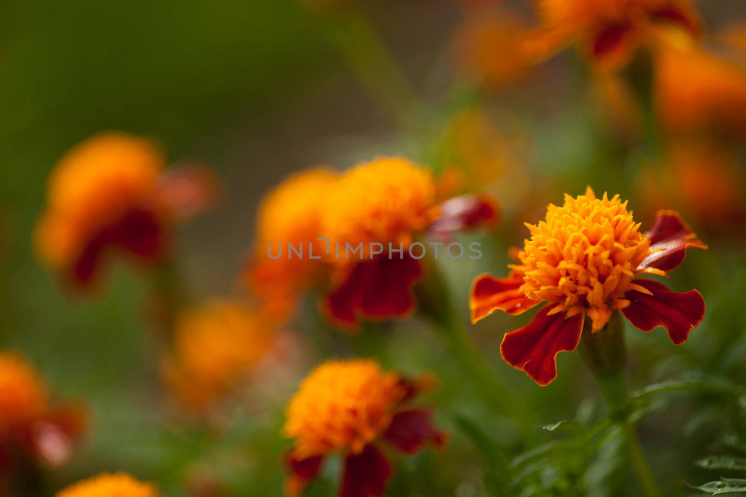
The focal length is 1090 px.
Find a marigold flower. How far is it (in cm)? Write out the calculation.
Pixel: (588, 281)
Edge pixels: (473, 321), (702, 243)
Apparent size = sqrt((702 - 473)^2 + (321 - 243)^2) = 242 px
Actual size ≈ 3.9 cm
Distance from the camera = focal length * actual size / apparent size = 1090 * 3.9 / 242 = 17.6 cm
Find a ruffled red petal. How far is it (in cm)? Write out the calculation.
Pixel: (375, 291)
Edge pixels: (328, 314), (421, 269)
Apparent size = sqrt((421 - 328)^2 + (314 - 269)^2) = 103 px
Actual size ≈ 2.0 cm
Distance from the camera = focal length * actual size / apparent size = 1090 * 2.0 / 103 = 21.2 cm
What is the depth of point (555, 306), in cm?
17.6
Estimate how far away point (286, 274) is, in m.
0.245
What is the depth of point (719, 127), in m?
0.298
